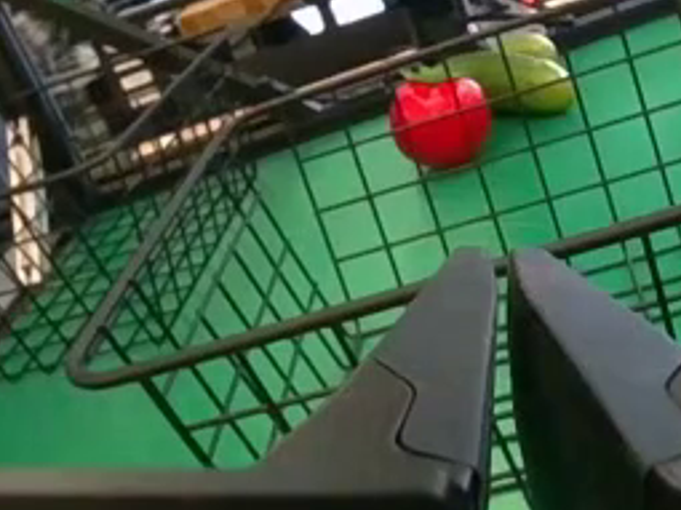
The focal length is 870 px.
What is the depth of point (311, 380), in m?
0.42
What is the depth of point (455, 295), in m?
0.09
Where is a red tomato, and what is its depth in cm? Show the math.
Location: (423, 137)
Endpoints: (440, 84), (440, 166)
Size in pixels = 166 - 84 = 82 px
Physical size ≈ 5.8 cm
Distance = focal length · physical size / size in pixels = 870 · 5.8 / 82 = 61.5 cm
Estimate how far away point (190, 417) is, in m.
0.42
